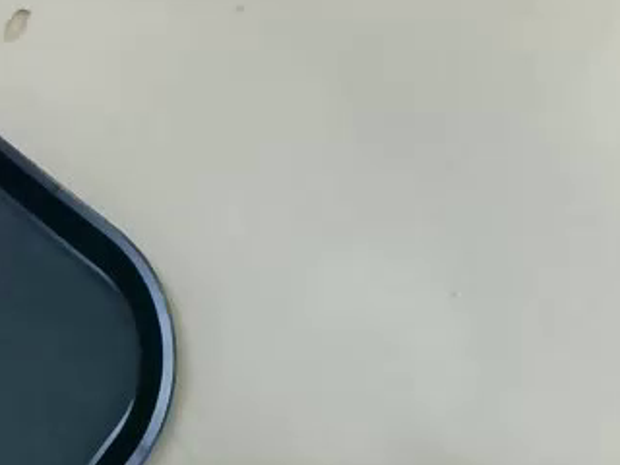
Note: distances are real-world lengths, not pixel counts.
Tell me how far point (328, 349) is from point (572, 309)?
9.7cm

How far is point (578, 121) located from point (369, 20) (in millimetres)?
98

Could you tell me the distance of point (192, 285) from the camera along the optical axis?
0.251 m

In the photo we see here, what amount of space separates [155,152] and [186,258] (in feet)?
0.146

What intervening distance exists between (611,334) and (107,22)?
9.55 inches

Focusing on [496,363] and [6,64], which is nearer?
[496,363]

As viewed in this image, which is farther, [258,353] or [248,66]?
[248,66]

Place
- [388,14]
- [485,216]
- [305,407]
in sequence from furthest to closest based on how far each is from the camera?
1. [388,14]
2. [485,216]
3. [305,407]

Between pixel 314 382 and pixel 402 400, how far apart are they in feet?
0.105

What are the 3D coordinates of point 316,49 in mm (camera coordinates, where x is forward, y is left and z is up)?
(282, -2, 76)

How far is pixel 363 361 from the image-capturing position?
0.808 feet

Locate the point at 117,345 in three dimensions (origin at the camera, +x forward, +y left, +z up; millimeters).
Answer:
(243, 70, -39)

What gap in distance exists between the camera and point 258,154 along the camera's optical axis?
0.874ft

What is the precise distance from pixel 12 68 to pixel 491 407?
0.773ft

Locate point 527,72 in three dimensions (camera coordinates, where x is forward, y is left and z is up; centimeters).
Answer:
(28.6, -9.2, 7.0)

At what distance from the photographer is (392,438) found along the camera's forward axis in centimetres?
23.9

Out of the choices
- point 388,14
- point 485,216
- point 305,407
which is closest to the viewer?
point 305,407

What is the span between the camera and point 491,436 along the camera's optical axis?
24.1 cm

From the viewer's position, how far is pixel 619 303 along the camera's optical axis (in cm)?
26.0

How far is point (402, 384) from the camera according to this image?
0.803ft

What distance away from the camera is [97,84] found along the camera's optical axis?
0.890ft

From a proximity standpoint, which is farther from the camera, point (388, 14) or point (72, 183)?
point (388, 14)

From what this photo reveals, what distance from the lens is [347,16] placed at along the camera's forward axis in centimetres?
28.7
